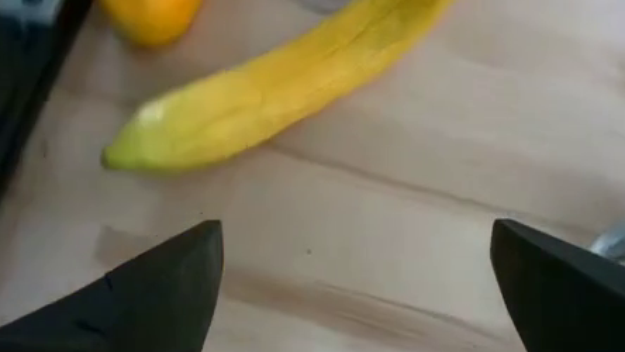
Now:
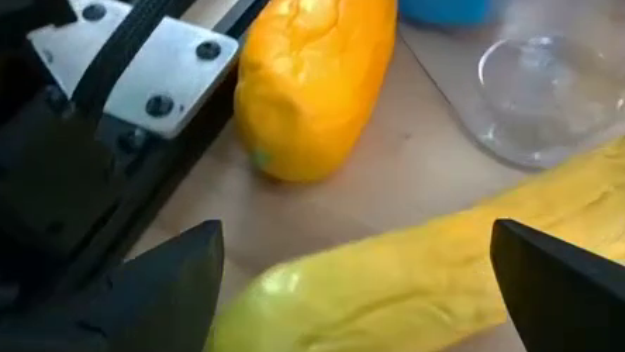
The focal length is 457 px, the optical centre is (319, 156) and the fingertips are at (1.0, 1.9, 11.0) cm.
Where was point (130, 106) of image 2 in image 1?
[10, 0]
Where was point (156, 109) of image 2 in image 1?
[31, 0]
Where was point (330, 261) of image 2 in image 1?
[182, 95]
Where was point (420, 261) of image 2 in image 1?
[242, 88]
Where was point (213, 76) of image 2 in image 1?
out of view
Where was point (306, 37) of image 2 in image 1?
out of view
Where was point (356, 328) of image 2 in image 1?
[206, 133]
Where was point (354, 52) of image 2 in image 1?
out of view
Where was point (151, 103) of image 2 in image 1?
out of view
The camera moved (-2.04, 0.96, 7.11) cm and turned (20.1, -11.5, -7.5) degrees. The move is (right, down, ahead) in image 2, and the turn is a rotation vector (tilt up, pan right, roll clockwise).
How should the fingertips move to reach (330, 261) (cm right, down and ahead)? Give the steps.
Match in image 1: (182, 95)
Lens distortion: small
Corrected for the turn = (182, 95) rotated by (-20.1, 11.5, 7.5) degrees = (276, 245)
Shift in x = 276 − 330 = -54 px
Pixels from centre = 276 − 319 = -43 px
Depth = (focal length × move right − pixels from centre × move ahead) ÷ shift = (457 × (-2.04) − (-43) × 7.11) ÷ (-54) = (-932.28 − (-305.73)) ÷ (-54) = -626.55 ÷ (-54) = 11.6 cm
Right of the camera = (x − centre x) × depth ÷ focal length = (330 − 319) × 11.6 ÷ 457 = 0.3 cm
Down from the camera = (y − centre y) × depth ÷ focal length = (261 − 156) × 11.6 ÷ 457 = 2.7 cm
Offset = (right, down, depth) − fingertips = (0.3, 2.7, 11.6) − (1.0, 1.9, 11.0) = (-0.7, 0.8, 0.6) cm
If I closed now, would that point be between the fingertips? yes
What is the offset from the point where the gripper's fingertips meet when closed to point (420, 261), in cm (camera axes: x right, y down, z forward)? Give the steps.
Match in image 1: (242, 88)
Lens distortion: small
Corrected for the turn = (242, 88) rotated by (-20.1, 11.5, 7.5) degrees = (334, 247)
Shift in x = 334 − 420 = -86 px
Pixels from centre = 334 − 319 = 15 px
Depth = (focal length × move right − pixels from centre × move ahead) ÷ shift = (457 × (-2.04) − 15 × 7.11) ÷ (-86) = (-932.28 − 106.65) ÷ (-86) = -1038.93 ÷ (-86) = 12.1 cm
Right of the camera = (x − centre x) × depth ÷ focal length = (420 − 319) × 12.1 ÷ 457 = 2.7 cm
Down from the camera = (y − centre y) × depth ÷ focal length = (261 − 156) × 12.1 ÷ 457 = 2.8 cm
Offset = (right, down, depth) − fingertips = (2.7, 2.8, 12.1) − (1.0, 1.9, 11.0) = (1.7, 0.9, 1.1) cm
If I closed now, would that point be between the fingertips? maybe
